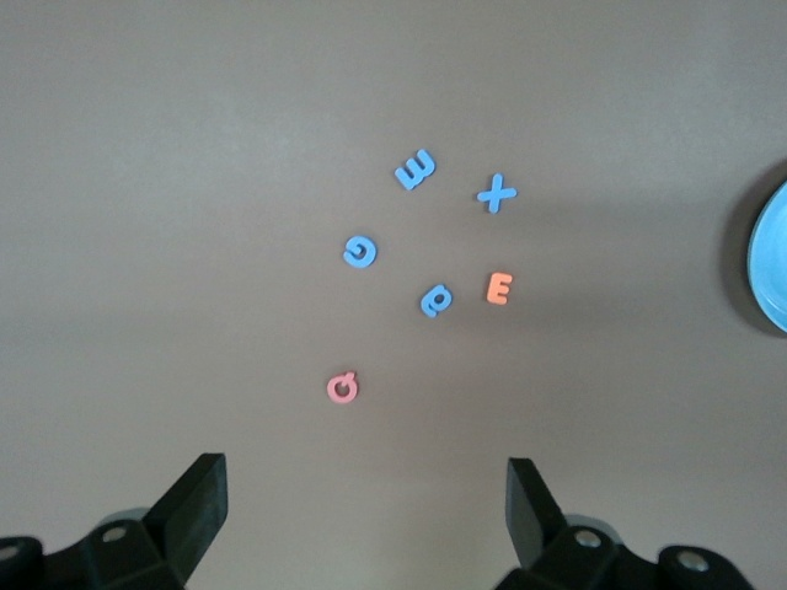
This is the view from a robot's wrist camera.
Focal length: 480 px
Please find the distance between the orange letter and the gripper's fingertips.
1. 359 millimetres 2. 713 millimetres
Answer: 1.
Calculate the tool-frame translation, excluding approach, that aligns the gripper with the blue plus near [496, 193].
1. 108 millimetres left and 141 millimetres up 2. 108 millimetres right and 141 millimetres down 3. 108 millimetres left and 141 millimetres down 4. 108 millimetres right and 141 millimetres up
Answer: 4.
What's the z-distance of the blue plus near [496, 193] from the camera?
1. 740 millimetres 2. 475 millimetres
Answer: 2.
